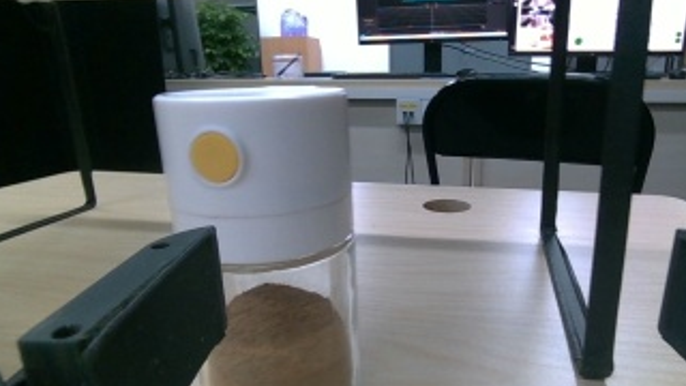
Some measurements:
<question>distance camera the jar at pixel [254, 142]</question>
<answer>Maybe 12.7 cm.</answer>
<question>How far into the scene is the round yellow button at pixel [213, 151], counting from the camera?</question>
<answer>Roughly 12.7 cm from the viewpoint.</answer>
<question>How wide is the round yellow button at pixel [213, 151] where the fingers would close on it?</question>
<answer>My estimate is 1.4 cm.</answer>
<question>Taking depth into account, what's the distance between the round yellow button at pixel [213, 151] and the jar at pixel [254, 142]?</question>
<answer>1.1 cm</answer>
